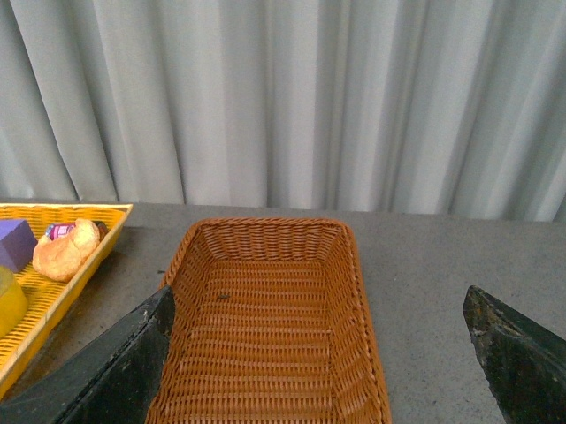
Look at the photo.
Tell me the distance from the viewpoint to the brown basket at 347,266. 46.0 centimetres.
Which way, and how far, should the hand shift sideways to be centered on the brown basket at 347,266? Right by 7.4 centimetres.
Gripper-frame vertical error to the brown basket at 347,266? Down by 21.7 centimetres.
